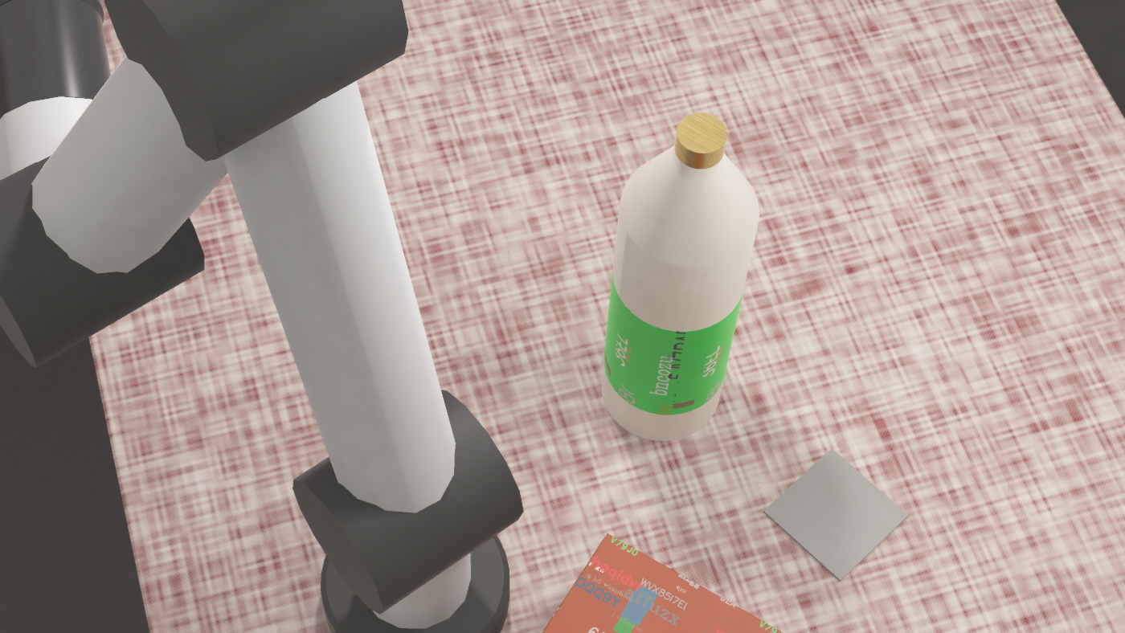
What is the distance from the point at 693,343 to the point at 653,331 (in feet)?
0.095

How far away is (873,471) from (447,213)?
1.256ft

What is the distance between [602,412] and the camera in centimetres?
132.4

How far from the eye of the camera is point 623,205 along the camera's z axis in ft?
3.716

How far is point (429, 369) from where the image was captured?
101.8cm

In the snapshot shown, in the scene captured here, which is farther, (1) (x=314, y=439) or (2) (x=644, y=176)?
(1) (x=314, y=439)

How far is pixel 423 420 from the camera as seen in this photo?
3.359ft

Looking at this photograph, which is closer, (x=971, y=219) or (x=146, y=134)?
(x=146, y=134)

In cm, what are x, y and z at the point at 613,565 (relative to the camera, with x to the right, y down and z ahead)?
(3.3, 16.3, 118.5)

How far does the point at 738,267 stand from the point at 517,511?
0.680 ft

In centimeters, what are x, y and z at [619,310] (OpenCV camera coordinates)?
(3.8, -0.4, 120.5)

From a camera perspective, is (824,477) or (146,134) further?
(824,477)

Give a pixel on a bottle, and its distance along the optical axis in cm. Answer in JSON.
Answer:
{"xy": [677, 283], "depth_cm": 113.3}

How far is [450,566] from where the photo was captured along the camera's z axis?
113.5 centimetres

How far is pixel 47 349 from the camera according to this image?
3.135 ft

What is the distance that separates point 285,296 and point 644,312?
1.014 feet

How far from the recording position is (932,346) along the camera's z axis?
4.471ft

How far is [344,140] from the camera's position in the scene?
87.3 centimetres
